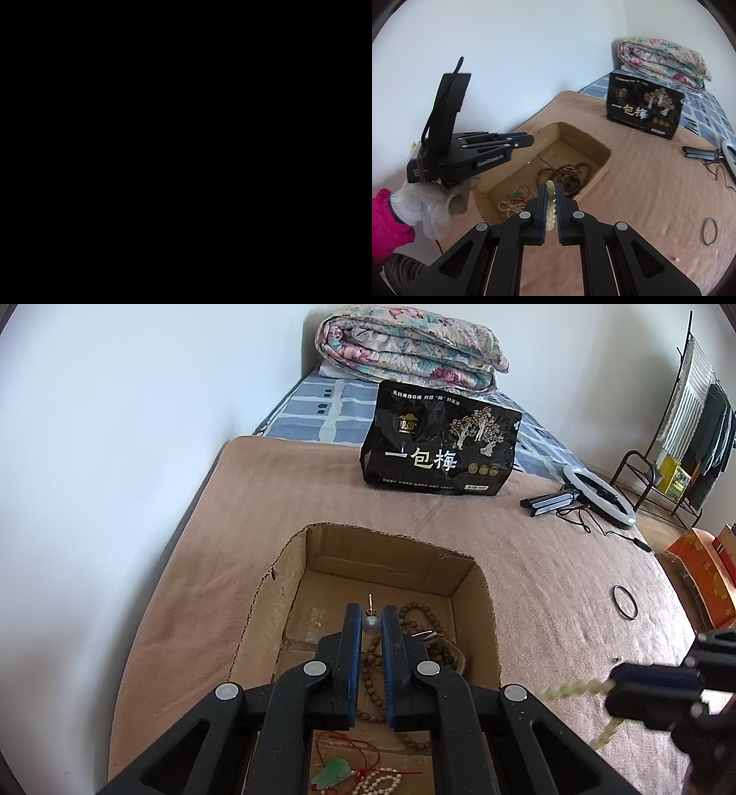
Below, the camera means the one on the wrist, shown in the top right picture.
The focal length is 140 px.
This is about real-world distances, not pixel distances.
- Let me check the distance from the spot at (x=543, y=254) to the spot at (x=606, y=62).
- They're about 104.2 cm apart.
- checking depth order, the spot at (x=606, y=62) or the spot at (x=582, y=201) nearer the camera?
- Going with the spot at (x=582, y=201).
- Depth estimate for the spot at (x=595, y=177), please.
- The spot at (x=595, y=177) sits about 23.0 cm away.
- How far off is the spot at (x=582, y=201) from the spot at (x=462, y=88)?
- Estimated: 26.1 cm.
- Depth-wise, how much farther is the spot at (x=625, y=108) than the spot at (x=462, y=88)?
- 25.2 cm behind.
